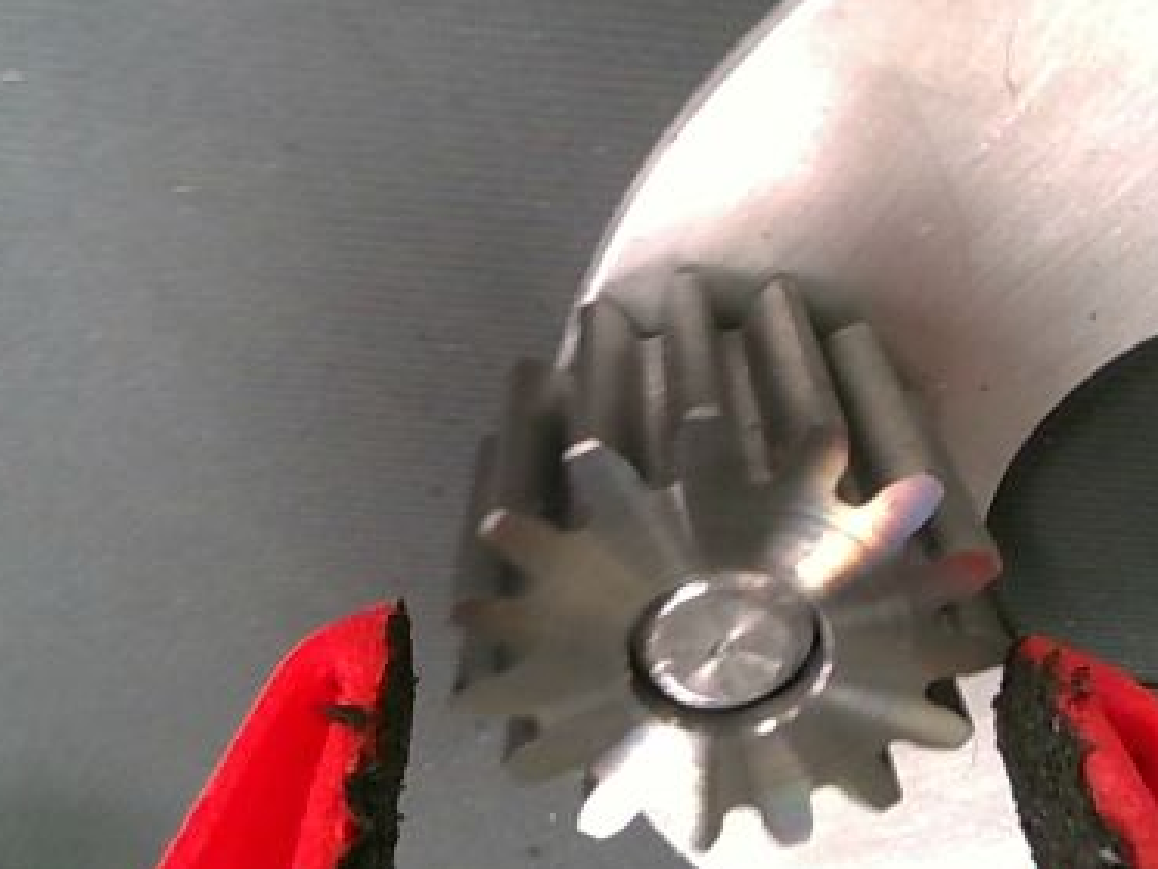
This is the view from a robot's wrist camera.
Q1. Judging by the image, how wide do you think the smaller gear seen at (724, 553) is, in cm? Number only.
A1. 4.1

